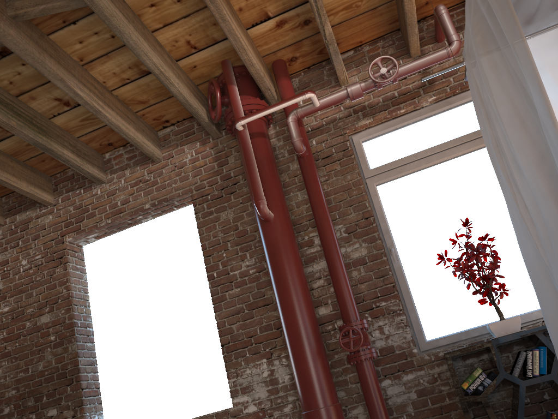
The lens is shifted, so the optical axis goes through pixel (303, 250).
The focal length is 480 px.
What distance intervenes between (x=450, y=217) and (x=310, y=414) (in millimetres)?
1712

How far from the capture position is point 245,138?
3.53 m

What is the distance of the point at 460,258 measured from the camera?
311 centimetres

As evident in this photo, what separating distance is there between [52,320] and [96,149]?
61.8 inches

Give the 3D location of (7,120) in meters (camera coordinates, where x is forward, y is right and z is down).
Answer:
(3.42, -2.11, -0.93)

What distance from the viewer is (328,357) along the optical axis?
3.46 metres

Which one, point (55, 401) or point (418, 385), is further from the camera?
point (55, 401)

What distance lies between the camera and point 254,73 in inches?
140

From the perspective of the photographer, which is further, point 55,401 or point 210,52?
point 55,401

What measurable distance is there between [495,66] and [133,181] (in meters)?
3.37

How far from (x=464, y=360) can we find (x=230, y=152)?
2.48 m

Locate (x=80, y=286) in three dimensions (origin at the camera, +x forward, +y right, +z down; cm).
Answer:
(438, -202, 32)

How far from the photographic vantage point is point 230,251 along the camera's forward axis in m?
3.88

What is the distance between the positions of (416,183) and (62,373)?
130 inches

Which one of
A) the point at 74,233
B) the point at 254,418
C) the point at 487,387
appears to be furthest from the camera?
the point at 74,233

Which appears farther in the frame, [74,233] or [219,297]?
[74,233]

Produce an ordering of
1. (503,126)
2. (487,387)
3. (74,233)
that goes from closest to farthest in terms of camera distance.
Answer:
(503,126), (487,387), (74,233)

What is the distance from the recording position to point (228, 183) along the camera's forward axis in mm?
4032

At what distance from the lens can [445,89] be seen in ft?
12.0

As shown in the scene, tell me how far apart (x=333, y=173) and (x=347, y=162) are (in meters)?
0.14

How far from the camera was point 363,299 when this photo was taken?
349 centimetres

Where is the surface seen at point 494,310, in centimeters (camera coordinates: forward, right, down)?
(331, 132, 41)

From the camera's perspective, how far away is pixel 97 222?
4315 mm
